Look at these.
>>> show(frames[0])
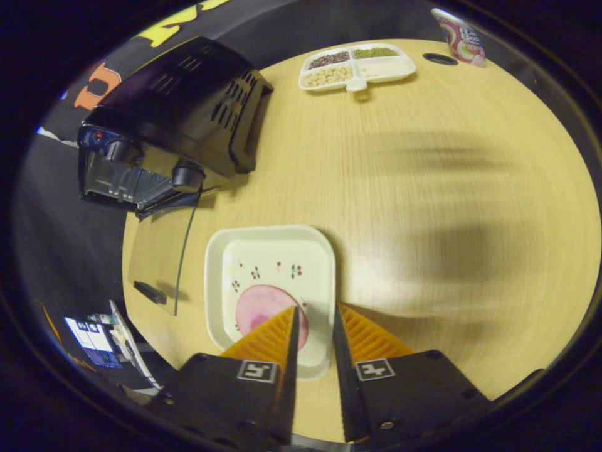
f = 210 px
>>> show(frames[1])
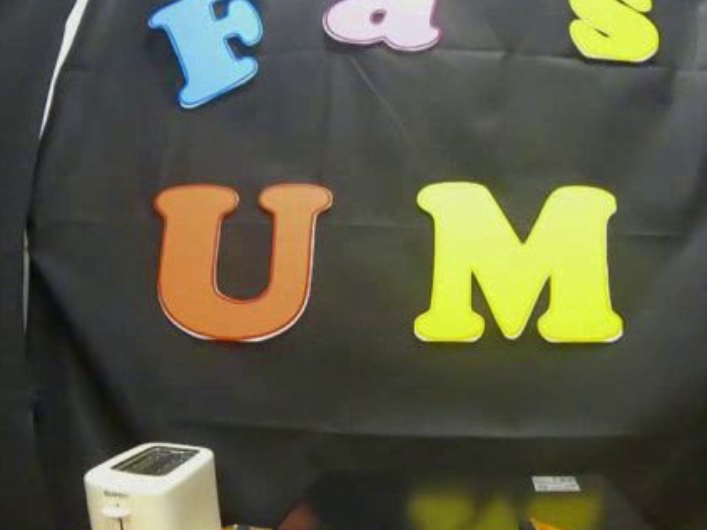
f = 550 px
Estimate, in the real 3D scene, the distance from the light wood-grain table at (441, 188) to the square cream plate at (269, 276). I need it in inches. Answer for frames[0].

6.5

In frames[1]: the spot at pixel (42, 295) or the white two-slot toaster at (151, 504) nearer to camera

white two-slot toaster at (151, 504)

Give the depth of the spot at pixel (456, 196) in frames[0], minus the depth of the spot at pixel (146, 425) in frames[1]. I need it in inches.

-26.4

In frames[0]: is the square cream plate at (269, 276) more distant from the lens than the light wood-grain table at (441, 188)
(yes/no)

yes

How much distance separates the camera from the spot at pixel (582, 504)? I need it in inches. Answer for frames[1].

15.6

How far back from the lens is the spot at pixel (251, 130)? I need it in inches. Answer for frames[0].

9.7

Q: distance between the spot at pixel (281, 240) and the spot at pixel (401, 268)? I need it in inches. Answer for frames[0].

4.0

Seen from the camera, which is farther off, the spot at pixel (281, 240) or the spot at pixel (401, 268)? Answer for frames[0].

spot at pixel (281, 240)

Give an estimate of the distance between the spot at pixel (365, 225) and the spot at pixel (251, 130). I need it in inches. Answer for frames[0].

8.6

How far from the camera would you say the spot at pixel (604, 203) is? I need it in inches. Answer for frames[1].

30.3

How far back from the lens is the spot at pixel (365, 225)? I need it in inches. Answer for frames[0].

5.7

